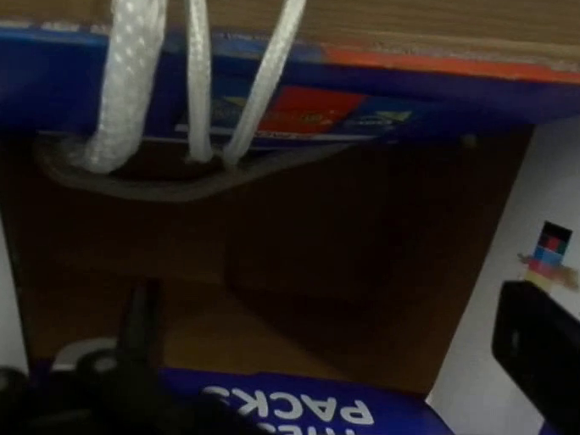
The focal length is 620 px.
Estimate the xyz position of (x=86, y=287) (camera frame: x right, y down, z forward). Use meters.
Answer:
(-0.134, 0.046, 0.397)

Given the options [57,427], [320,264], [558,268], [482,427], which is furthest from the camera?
[320,264]

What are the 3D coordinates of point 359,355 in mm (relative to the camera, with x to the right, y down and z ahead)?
(40, 80, 369)

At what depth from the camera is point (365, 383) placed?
32.6 cm

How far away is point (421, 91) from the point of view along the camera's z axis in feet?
0.670

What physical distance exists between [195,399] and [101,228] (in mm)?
341

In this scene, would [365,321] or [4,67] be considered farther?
[365,321]

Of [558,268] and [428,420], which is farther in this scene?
[428,420]

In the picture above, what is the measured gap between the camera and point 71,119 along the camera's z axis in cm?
21.4

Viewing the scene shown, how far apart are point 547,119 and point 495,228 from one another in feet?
0.196

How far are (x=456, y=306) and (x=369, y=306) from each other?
0.121 meters

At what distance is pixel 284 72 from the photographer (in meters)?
0.186

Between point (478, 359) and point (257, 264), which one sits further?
point (257, 264)

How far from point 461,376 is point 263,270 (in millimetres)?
178

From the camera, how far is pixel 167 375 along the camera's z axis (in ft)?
0.954

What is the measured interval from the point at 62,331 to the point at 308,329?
0.151 m

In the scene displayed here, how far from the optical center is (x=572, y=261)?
0.811ft

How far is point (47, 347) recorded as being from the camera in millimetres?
315

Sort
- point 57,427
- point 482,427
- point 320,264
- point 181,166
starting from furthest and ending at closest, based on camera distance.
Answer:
1. point 320,264
2. point 181,166
3. point 482,427
4. point 57,427

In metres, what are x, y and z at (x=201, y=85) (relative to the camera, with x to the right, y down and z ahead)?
(-0.026, -0.038, 0.178)

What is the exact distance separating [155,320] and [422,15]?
1.121 feet

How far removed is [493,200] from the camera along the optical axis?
0.303 metres

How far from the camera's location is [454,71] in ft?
0.633
